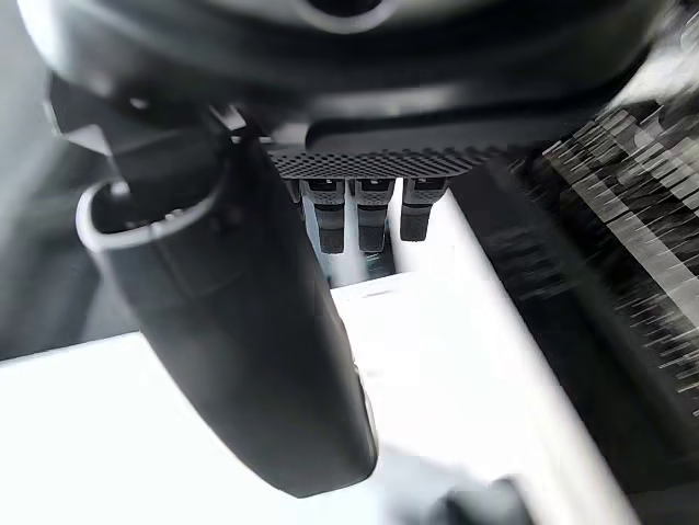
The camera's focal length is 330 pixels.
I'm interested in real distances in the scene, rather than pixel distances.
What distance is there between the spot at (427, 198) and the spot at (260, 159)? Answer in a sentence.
The spot at (427, 198) and the spot at (260, 159) are 9.3 cm apart.

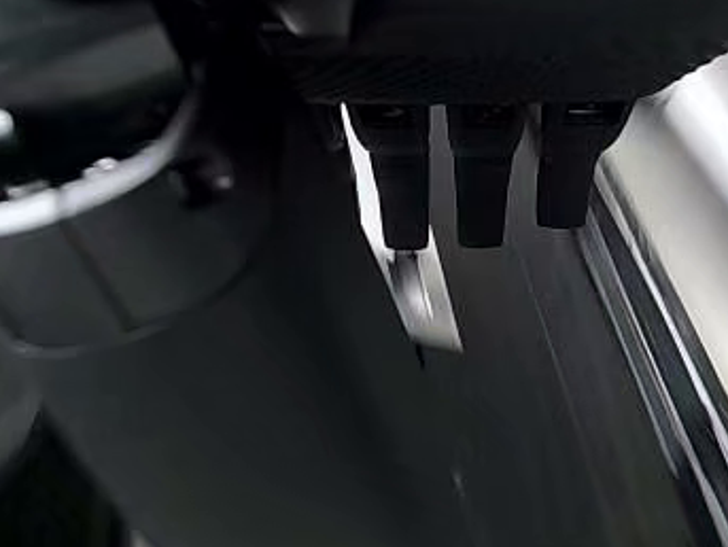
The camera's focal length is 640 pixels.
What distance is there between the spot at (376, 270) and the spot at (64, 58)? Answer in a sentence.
The spot at (376, 270) and the spot at (64, 58) are 3.5 cm apart.

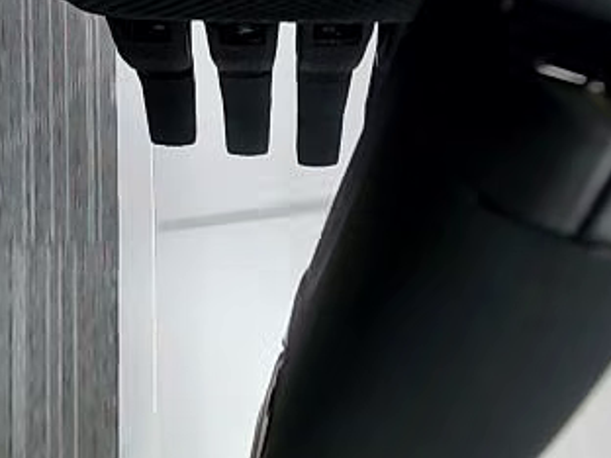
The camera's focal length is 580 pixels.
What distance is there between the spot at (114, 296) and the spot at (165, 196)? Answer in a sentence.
The spot at (114, 296) and the spot at (165, 196) are 16.5 cm apart.

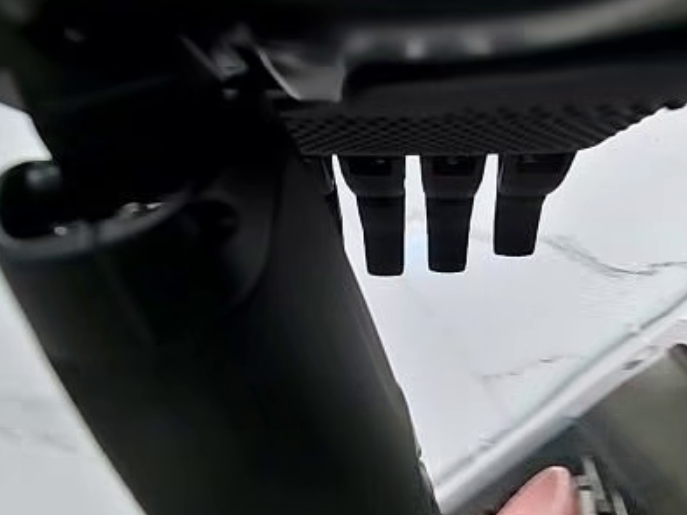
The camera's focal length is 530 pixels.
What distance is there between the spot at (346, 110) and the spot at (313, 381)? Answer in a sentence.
The spot at (346, 110) and the spot at (313, 381) are 3.2 cm apart.

